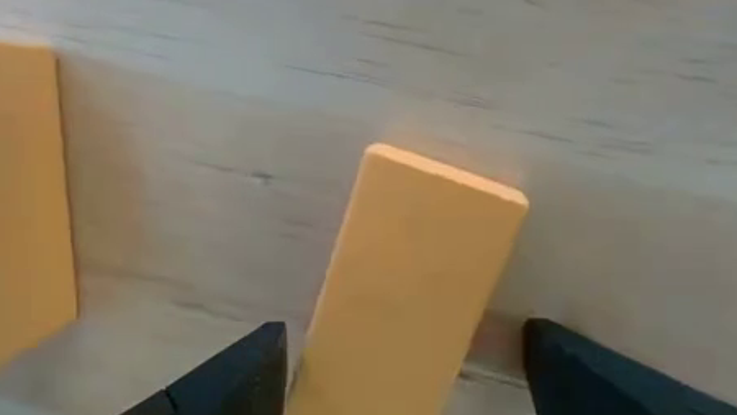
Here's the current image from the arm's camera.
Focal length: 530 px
Q: how do i move the hand so it points straight at the orange blocks at 405,309, left/right and up/down
Give it in cm. Answer in JSON. Positive means right and down.
A: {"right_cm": -0.3, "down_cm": -1.2}
